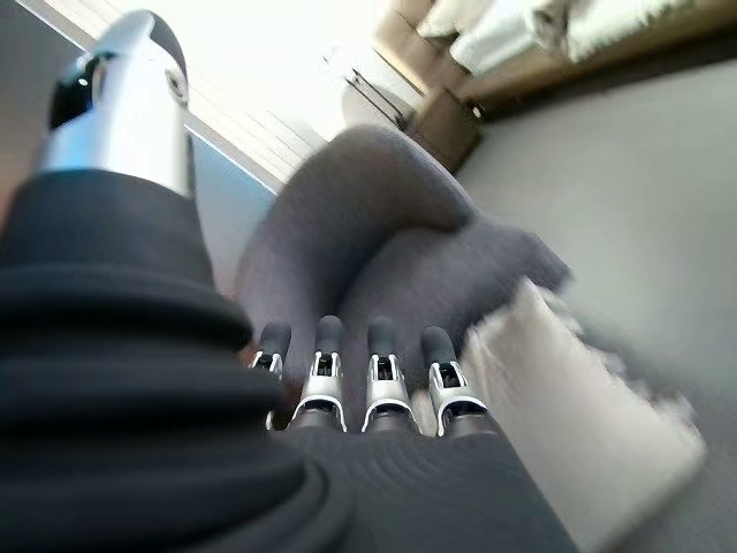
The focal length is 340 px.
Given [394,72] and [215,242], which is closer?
[215,242]

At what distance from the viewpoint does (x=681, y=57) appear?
101.2cm

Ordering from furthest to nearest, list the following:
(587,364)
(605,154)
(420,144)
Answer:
(420,144), (605,154), (587,364)

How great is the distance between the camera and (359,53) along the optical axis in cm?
204.1

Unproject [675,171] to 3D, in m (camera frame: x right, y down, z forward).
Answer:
(0.868, -0.284, 0.857)

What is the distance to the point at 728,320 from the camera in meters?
0.606

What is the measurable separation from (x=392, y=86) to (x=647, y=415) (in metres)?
2.144

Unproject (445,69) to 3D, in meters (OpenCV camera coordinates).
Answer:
(0.656, -1.292, 2.076)

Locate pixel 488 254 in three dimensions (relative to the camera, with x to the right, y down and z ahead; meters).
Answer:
(0.292, -0.052, 0.658)

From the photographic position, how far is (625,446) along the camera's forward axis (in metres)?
0.516

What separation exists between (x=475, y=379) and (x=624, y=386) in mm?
223

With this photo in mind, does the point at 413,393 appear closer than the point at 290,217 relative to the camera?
Yes

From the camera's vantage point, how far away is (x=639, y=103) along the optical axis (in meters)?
1.085

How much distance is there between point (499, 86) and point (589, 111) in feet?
1.761

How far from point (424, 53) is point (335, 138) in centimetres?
150.1

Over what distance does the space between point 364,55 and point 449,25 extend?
50.3cm

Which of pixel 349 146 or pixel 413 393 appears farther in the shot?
pixel 349 146

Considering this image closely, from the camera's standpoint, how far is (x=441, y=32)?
1.983 m

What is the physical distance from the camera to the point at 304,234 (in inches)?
44.92

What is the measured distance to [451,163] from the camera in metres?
1.923

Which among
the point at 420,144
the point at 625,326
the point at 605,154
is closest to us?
the point at 625,326

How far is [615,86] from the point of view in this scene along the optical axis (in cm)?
122.6

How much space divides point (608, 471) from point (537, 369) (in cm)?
19.1
